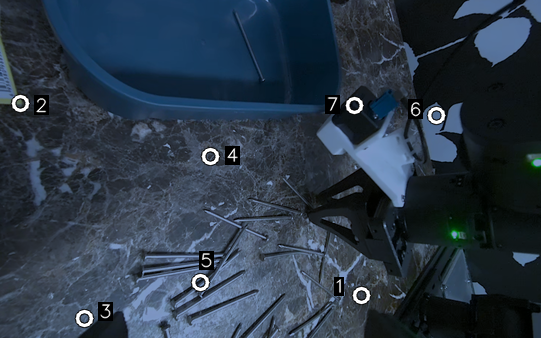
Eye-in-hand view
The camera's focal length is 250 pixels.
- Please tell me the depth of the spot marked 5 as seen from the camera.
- About 199 millimeters.
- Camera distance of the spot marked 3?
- About 145 millimeters.
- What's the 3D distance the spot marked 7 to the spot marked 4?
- About 126 millimeters.
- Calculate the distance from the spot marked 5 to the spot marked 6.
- About 676 millimeters.
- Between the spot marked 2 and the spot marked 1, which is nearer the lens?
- The spot marked 2.
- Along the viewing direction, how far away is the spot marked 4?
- About 227 millimeters.
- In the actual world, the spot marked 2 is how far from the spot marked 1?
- About 404 millimeters.
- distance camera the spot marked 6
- About 654 millimeters.
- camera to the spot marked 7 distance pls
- About 200 millimeters.
